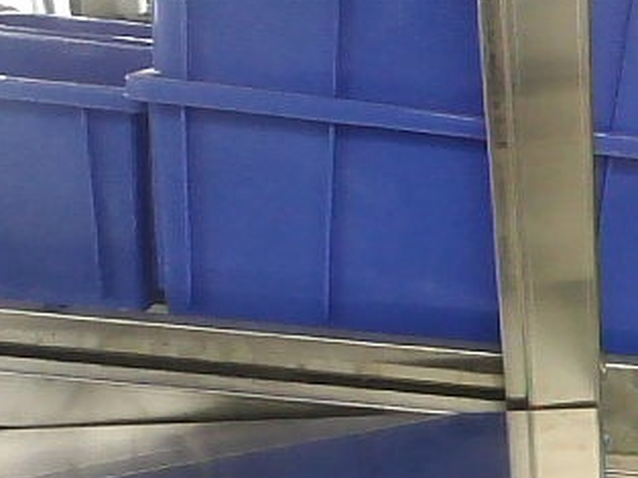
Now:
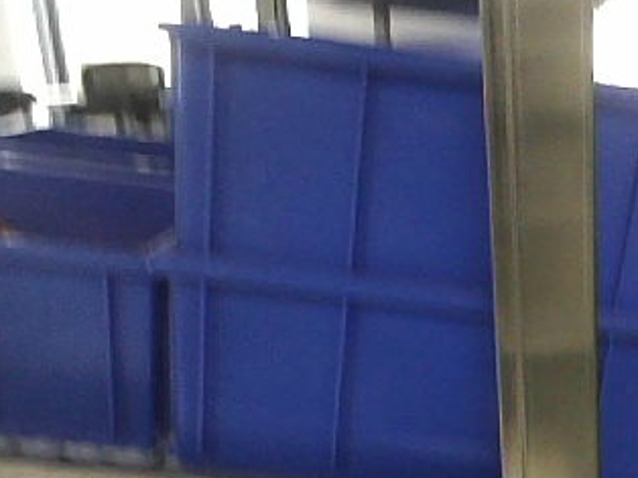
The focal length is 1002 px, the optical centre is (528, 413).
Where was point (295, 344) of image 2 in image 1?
[282, 180]
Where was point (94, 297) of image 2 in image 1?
[73, 140]
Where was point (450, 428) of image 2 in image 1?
[445, 268]
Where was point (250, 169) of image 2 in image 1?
out of view
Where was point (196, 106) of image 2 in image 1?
out of view
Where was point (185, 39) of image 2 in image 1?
out of view
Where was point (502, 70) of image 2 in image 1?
out of view
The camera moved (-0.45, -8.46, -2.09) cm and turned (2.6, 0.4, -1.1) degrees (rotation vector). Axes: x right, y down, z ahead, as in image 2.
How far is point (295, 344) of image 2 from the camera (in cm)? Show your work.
In image 1: (282, 180)
Lens distortion: small
With the camera's turn undone = (282, 180) rotated by (-2.6, -0.4, 1.1) degrees = (281, 222)
Shift in y = 222 - 344 = -122 px
Pixels from centre = 222 - 413 = -191 px
Depth = (focal length × move down - pixels from centre × move ahead) / shift = (1002 × (-8.46) - (-191) × (-2.09)) / (-122) = (-8476.92 - 399.19) / (-122) = -8876.11 / (-122) = 72.8 cm
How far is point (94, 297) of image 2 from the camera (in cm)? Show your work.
In image 1: (73, 140)
Lens distortion: small
With the camera's turn undone = (73, 140) rotated by (-2.6, -0.4, 1.1) degrees = (75, 179)
Shift in y = 179 - 297 = -118 px
Pixels from centre = 179 - 413 = -234 px
Depth = (focal length × move down - pixels from centre × move ahead) / shift = (1002 × (-8.46) - (-234) × (-2.09)) / (-118) = (-8476.92 - 489.06) / (-118) = -8965.98 / (-118) = 76.0 cm
